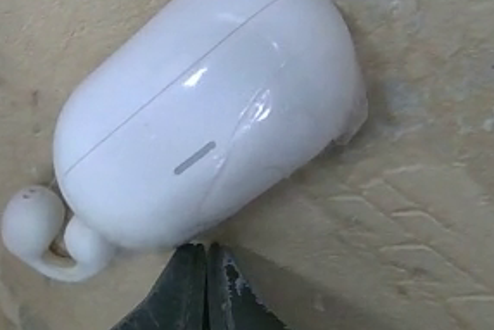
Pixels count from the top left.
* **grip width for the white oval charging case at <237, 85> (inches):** 1.5
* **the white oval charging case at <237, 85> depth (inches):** 4.6
